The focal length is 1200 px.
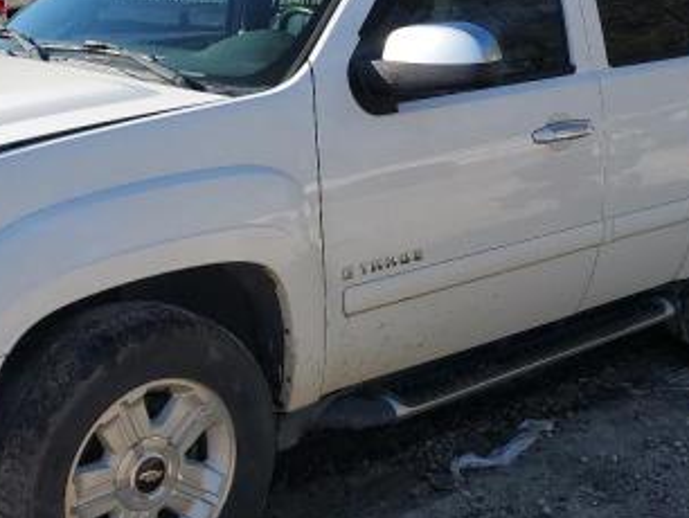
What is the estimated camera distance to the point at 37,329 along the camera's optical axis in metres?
2.88

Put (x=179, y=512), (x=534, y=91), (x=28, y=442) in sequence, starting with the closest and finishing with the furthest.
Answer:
(x=28, y=442) → (x=179, y=512) → (x=534, y=91)

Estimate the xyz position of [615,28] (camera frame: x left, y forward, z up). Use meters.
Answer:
(-0.95, 4.34, 0.82)

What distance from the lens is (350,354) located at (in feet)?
11.8

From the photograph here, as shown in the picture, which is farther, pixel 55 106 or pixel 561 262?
pixel 561 262

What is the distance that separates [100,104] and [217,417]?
90cm

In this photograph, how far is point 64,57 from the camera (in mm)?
3768

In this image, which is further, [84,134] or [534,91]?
[534,91]

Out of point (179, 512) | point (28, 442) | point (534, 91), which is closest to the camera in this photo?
point (28, 442)

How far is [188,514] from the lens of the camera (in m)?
3.30

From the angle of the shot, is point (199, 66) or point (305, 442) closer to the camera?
point (199, 66)

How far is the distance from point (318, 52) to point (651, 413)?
226 centimetres

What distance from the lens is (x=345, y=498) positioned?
4.04m

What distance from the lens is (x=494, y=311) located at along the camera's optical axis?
13.3 ft

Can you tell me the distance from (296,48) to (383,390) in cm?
112

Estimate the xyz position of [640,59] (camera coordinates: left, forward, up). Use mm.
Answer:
(-1053, 4417, 715)

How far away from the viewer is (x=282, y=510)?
3.94 metres

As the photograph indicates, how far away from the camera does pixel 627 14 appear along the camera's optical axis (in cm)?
442

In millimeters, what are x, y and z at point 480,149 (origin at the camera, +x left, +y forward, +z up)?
(-418, 3775, 339)

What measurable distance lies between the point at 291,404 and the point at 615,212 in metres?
1.51

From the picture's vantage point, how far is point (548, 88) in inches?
158

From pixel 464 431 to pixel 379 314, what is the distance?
1.16 m

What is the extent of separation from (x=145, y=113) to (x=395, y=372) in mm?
1246
